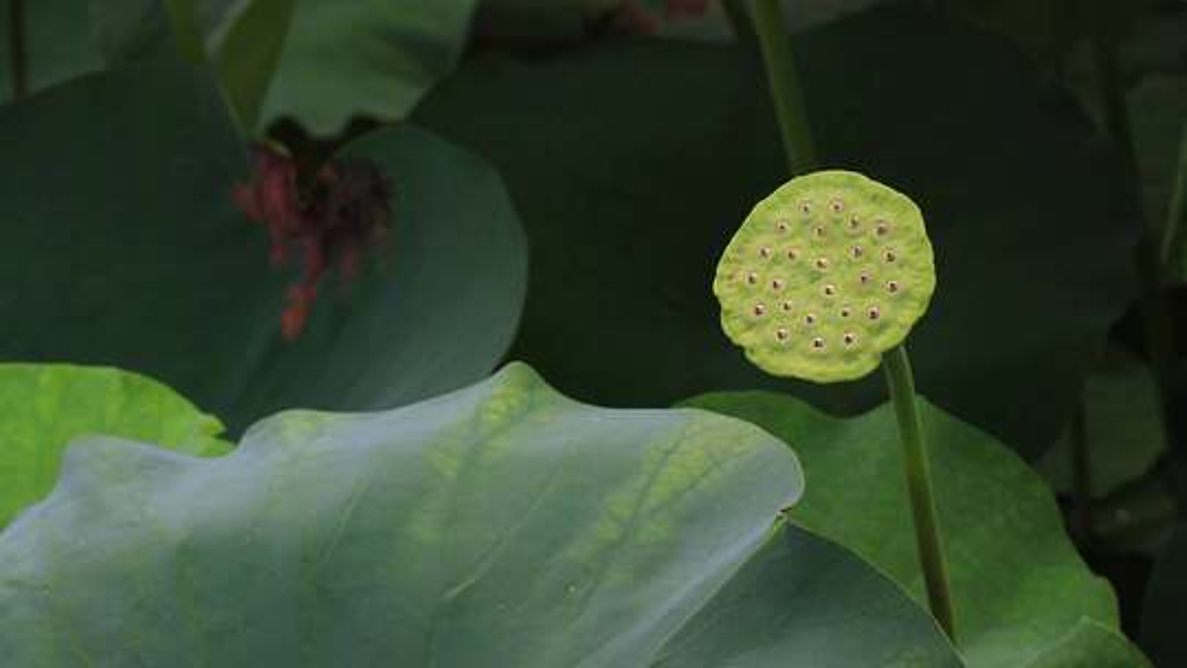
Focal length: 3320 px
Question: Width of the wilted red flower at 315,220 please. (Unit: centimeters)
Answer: roughly 9.2 centimeters

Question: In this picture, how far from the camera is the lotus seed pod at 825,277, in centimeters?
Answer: roughly 133.2 centimeters

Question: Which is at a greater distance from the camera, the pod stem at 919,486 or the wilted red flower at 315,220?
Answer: the wilted red flower

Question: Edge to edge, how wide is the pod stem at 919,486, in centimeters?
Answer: roughly 1.0 centimeters

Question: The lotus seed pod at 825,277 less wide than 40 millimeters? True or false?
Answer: false

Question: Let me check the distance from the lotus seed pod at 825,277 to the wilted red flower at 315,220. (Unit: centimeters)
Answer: roughly 73.7 centimeters

